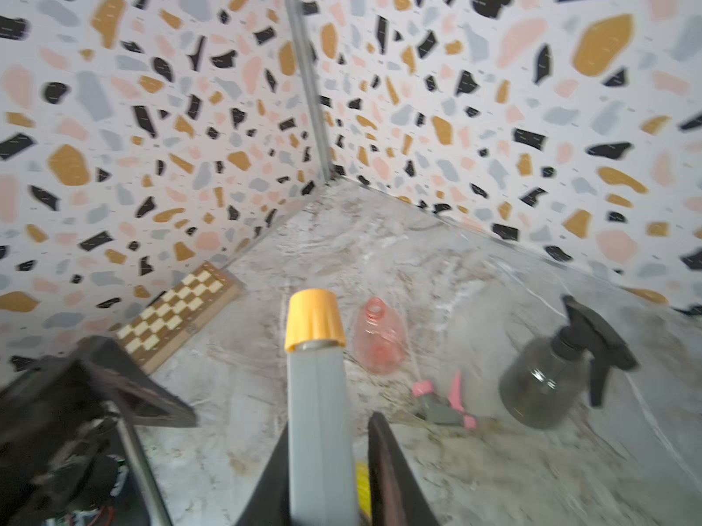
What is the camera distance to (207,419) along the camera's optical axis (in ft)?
1.570

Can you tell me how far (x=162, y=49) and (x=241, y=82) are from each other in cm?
16.1

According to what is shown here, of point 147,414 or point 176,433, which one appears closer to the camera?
point 147,414

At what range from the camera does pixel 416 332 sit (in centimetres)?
52.9

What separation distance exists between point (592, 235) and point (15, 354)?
3.554 feet

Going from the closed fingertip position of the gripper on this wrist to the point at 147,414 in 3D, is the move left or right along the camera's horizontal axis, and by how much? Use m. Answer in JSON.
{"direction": "left", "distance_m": 0.126}

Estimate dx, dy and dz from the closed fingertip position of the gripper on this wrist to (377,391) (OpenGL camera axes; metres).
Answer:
(0.046, -0.141, -0.379)

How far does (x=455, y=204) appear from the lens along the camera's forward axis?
0.694 m

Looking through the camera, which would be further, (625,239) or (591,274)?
(591,274)

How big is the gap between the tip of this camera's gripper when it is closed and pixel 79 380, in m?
0.173

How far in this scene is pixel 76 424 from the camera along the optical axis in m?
0.168

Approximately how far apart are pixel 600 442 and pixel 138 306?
0.874m

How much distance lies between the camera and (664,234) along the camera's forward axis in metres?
0.464

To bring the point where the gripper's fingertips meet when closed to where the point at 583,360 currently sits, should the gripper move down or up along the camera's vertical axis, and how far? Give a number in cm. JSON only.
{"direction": "down", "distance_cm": 4.6}

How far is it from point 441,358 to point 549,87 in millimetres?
420

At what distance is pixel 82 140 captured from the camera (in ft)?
1.624

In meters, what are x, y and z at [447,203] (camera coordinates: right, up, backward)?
(0.225, 0.132, -0.707)

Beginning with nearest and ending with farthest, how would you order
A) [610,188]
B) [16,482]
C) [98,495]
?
[16,482] < [98,495] < [610,188]

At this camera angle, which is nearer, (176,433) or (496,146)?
(176,433)

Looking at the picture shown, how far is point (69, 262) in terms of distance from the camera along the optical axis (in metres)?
0.546

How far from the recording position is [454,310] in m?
0.548

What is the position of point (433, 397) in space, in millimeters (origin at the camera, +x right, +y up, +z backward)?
(121, -185, -444)

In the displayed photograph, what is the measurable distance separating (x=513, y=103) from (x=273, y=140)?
0.547 meters

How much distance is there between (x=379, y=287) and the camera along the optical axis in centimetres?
60.4

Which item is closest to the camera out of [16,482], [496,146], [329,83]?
[16,482]

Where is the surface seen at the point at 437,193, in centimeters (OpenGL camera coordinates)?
(20.4, 15.3, -71.0)

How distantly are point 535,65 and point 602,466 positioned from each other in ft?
1.682
